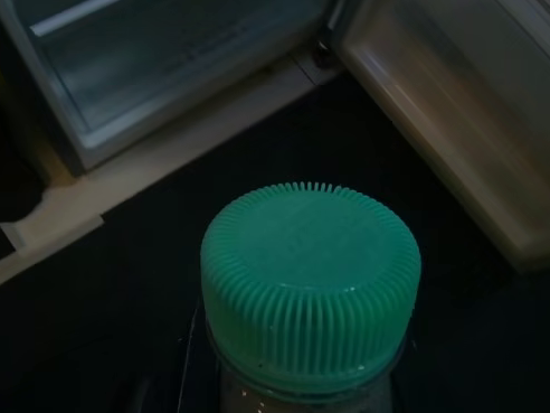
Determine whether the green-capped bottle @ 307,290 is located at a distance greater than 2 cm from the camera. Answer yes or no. Yes
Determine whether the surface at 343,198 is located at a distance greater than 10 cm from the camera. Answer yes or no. No
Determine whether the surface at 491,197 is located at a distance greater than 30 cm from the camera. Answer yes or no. Yes
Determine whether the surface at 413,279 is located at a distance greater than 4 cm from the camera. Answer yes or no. Yes
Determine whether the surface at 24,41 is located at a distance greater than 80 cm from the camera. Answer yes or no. No
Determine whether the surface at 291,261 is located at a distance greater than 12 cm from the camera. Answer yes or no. No
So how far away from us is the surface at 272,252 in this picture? 6.5 cm
